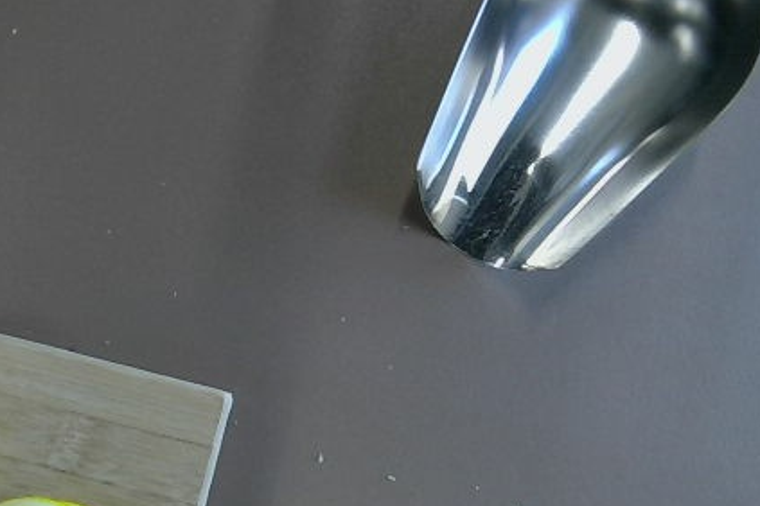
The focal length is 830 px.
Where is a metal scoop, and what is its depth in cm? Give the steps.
Location: (622, 20)
Endpoints: (482, 5), (711, 119)
Size in pixels = √((711 − 482)² + (119 − 5)²) = 256 px
Physical size ≈ 9.7 cm
Distance from the camera = focal length × physical size ÷ size in pixels = 830 × 9.7 ÷ 256 = 31.4 cm
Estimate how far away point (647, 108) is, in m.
0.314
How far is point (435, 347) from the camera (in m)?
0.331
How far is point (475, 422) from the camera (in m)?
0.330
